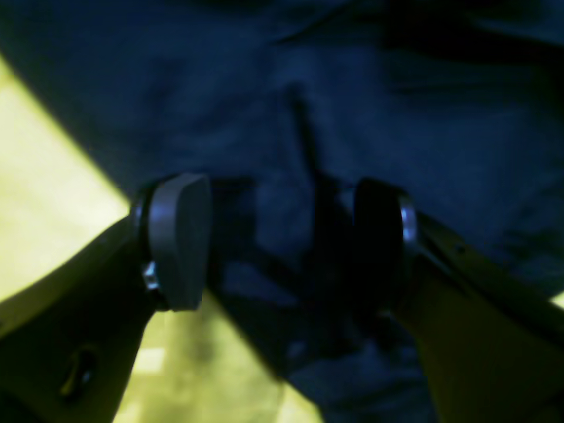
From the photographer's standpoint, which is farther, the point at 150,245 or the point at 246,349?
the point at 246,349

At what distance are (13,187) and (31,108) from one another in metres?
0.035

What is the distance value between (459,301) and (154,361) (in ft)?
0.499

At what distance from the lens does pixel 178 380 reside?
169mm

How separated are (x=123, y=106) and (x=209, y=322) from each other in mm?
110

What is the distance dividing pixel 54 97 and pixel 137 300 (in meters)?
0.106

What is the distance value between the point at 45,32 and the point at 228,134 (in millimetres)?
83

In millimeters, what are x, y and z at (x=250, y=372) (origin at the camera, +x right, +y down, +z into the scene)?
(-17, 88, 177)

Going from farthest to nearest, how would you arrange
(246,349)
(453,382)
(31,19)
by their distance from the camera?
1. (246,349)
2. (31,19)
3. (453,382)

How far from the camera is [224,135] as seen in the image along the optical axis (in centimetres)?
13.3

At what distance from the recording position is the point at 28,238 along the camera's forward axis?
141 millimetres

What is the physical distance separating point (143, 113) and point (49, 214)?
65mm

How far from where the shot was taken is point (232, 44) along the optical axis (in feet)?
0.418

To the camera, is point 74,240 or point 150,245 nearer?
point 150,245

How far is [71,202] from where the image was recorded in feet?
0.469

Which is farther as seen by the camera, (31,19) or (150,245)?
(31,19)

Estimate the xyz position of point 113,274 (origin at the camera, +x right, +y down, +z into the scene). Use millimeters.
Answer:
(-38, 14, 71)

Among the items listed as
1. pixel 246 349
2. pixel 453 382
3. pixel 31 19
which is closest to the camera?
pixel 453 382

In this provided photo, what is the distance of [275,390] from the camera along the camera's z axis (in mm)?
182

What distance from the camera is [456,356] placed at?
0.226 feet

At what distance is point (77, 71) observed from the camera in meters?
0.132

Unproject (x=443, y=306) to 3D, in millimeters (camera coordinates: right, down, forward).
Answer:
(36, 21, 72)

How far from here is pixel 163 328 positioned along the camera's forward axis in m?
0.162
